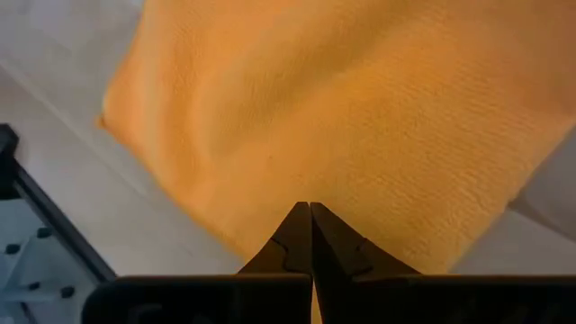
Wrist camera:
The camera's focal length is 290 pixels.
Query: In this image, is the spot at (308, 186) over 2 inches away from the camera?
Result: yes
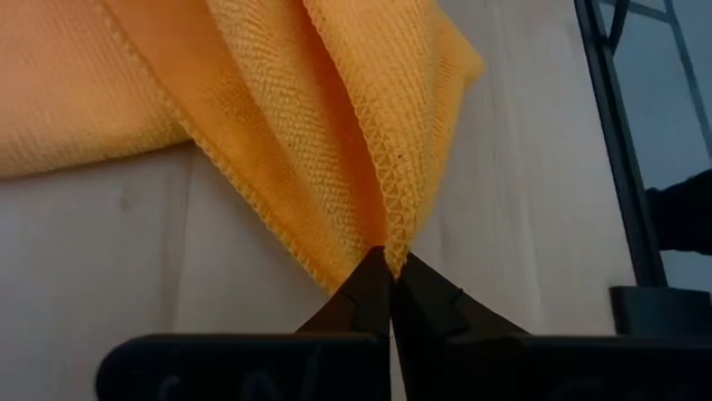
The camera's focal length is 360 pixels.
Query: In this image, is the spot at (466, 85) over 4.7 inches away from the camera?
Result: yes
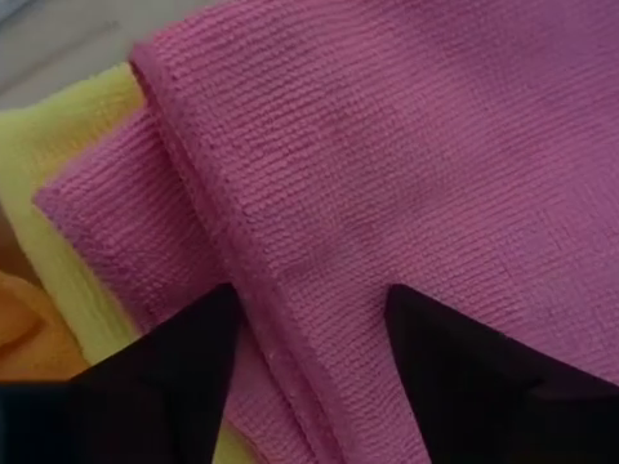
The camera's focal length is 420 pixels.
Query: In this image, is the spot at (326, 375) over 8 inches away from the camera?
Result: no
